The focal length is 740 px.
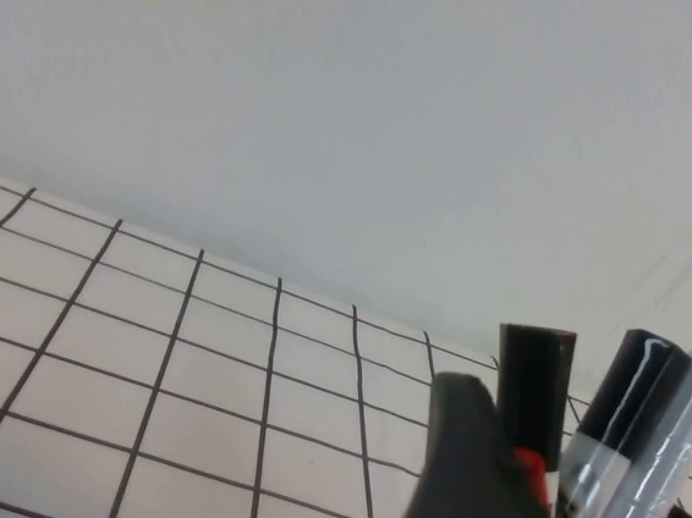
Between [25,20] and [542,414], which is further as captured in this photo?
[25,20]

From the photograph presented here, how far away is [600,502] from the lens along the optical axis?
0.566ft

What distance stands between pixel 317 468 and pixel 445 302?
0.177 metres

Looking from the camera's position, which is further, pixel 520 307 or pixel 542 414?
pixel 520 307

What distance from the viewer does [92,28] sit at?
38.6 cm

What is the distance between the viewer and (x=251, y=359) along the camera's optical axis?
0.370 metres

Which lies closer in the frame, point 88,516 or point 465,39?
point 88,516

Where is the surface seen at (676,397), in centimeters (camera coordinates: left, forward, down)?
(-7.7, 17.6, 3.2)

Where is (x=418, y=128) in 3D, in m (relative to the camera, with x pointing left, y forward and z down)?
(-0.040, 0.413, -0.072)

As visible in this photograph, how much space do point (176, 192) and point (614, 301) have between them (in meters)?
0.275

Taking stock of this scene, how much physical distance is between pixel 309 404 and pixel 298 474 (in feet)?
0.170

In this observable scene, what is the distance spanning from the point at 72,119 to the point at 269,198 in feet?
0.381

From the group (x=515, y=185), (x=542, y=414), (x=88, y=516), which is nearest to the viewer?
(x=542, y=414)

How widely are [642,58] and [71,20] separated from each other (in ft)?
0.975

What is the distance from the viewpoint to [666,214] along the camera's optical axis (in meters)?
0.440

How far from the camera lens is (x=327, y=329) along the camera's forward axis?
0.429 metres

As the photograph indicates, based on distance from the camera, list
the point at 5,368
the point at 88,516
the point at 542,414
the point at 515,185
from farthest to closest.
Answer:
the point at 515,185
the point at 5,368
the point at 88,516
the point at 542,414

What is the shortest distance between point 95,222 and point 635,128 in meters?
0.307

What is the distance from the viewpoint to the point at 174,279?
411mm

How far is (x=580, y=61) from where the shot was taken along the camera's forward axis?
397mm

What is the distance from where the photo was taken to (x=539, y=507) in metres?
0.073

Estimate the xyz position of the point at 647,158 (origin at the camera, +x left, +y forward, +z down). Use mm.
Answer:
(-168, 423, -56)

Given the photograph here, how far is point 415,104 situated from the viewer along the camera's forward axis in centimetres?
40.6
